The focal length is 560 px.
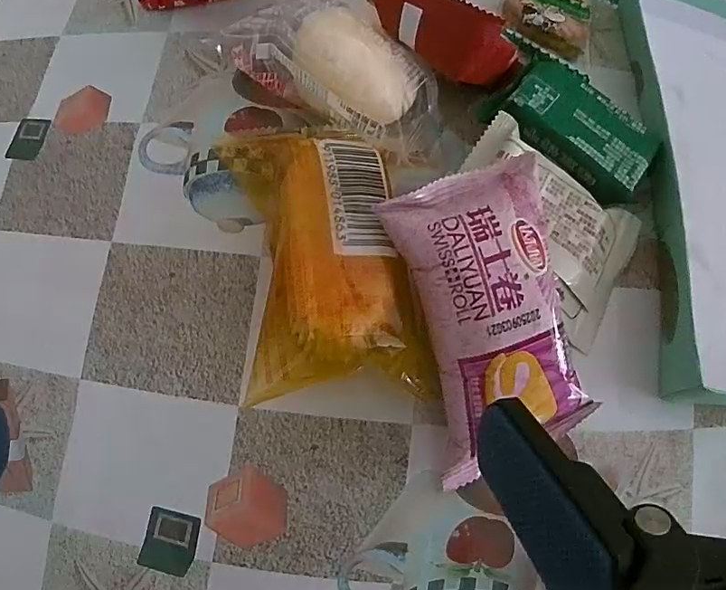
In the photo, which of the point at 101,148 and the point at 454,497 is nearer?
the point at 454,497

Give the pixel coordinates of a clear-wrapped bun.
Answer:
(351,65)

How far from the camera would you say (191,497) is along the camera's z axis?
192 millimetres

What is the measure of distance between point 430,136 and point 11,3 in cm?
27.0

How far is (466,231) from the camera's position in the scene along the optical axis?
0.176 metres

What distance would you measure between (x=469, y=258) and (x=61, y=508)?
17.7 centimetres

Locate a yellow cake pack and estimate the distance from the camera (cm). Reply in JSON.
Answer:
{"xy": [333, 282], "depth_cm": 17.7}

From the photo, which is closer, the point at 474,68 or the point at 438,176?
the point at 474,68

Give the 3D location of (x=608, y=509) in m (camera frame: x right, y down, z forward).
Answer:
(0.040, 0.034, 0.078)

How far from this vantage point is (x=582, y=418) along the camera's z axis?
196 mm

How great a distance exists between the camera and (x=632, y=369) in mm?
219

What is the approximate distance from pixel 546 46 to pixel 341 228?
0.526 feet

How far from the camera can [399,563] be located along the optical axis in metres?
0.190

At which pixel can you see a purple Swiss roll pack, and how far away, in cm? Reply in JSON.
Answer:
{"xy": [500, 296], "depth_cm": 17.5}

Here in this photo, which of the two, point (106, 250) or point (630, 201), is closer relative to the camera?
point (106, 250)

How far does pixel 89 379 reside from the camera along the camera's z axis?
202 millimetres

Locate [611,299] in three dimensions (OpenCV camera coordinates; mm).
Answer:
(110, 4, 227)

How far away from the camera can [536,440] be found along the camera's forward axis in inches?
3.79

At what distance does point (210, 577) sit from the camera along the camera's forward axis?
18.1 cm

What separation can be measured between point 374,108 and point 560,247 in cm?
9.2
